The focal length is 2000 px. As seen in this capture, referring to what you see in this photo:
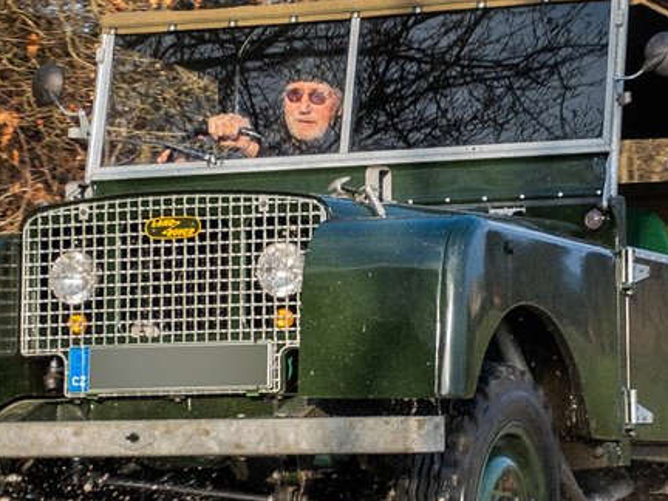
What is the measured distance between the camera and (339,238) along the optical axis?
6091mm

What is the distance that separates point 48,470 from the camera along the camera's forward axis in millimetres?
6825

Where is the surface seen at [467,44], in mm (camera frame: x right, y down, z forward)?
(521, -804, 7866)

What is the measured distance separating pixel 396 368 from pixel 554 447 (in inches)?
37.9

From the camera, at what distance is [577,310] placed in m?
6.84

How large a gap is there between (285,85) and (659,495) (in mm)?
2343

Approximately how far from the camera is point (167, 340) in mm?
6434

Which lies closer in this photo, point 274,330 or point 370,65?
point 274,330

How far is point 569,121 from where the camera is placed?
7.68 meters

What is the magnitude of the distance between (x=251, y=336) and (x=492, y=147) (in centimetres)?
178

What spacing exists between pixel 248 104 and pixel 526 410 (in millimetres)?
2196

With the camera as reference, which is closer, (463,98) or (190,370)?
(190,370)

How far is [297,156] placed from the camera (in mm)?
7893

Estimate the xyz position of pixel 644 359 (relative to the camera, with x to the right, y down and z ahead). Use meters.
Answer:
(1.15, 0.41, 7.45)

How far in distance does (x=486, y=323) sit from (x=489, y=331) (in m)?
0.03

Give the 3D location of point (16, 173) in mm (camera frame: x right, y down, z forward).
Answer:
(-1802, -434, 11359)

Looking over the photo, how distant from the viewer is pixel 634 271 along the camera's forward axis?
732 centimetres

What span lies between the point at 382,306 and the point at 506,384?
64cm

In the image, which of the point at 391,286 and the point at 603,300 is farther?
the point at 603,300

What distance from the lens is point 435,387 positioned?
5.87 metres

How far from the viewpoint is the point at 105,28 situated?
8439 mm
